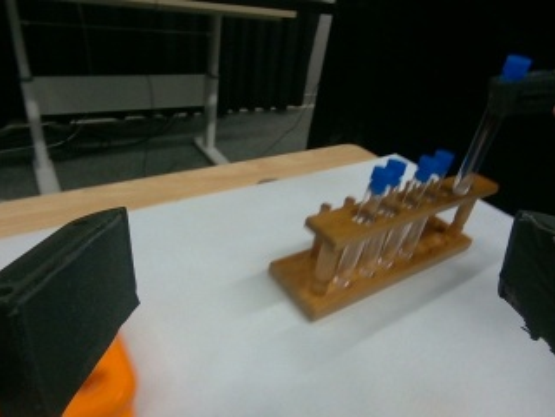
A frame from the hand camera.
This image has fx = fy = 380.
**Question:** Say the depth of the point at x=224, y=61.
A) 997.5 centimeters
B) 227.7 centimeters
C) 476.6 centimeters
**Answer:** B

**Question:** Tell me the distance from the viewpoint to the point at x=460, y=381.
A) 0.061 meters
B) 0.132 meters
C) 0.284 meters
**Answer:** C

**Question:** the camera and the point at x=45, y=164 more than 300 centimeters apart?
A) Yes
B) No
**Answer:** B

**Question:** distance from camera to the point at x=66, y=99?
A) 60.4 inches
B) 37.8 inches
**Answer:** A

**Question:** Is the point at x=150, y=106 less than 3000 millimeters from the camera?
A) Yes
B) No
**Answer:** A

